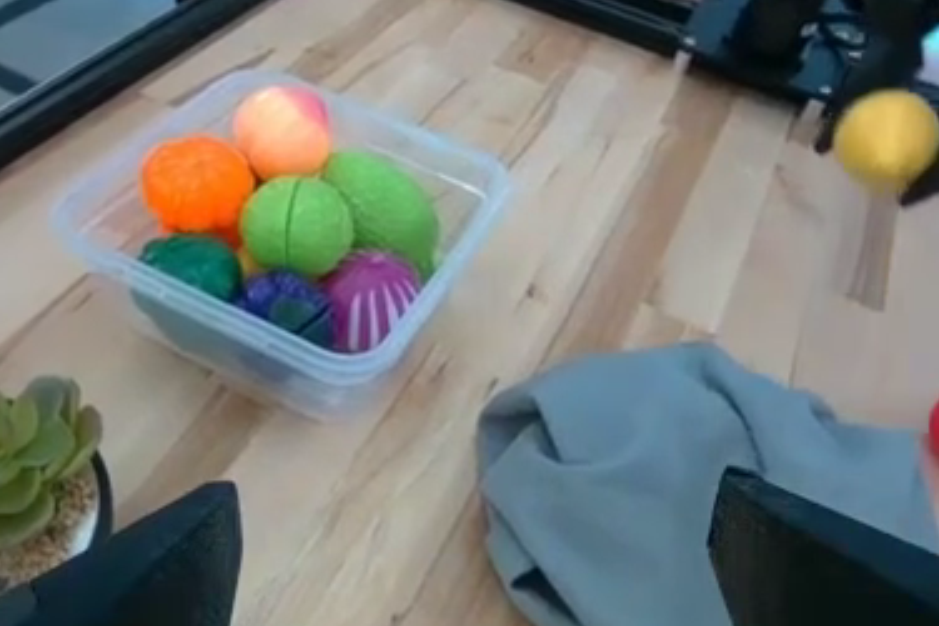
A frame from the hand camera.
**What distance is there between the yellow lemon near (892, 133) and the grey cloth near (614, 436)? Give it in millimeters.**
188

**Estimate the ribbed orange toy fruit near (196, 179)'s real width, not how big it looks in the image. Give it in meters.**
0.051

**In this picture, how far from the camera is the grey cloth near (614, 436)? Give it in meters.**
0.333

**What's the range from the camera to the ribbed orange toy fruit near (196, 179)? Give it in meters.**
0.372

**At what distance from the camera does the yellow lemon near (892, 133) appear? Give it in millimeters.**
358

